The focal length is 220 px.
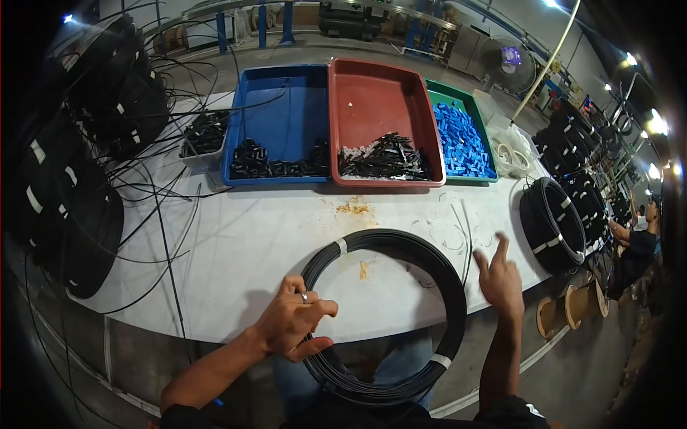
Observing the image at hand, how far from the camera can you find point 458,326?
1.022 ft

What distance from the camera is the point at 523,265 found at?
40.9 centimetres

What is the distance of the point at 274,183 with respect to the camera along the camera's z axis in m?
0.424

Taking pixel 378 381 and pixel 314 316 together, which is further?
pixel 378 381

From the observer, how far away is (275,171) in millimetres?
436

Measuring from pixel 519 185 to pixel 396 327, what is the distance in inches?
25.43

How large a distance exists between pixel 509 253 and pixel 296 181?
53.5 centimetres

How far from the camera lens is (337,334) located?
12.26 inches

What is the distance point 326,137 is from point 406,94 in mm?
278

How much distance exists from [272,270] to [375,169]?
299 millimetres

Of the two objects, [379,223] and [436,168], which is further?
[436,168]

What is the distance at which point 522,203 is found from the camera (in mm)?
492

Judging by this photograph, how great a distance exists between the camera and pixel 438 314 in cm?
34.8

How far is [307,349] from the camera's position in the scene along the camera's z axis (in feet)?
0.764

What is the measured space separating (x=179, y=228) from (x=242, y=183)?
16.6 cm

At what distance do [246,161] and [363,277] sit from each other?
0.334 meters

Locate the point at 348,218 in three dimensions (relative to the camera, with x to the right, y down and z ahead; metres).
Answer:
(0.013, 0.004, 0.425)

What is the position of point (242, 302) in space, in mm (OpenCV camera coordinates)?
(-162, 140, 315)

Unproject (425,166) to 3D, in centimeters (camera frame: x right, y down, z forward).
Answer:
(20.2, -12.1, 49.4)

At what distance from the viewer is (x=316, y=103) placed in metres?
0.478
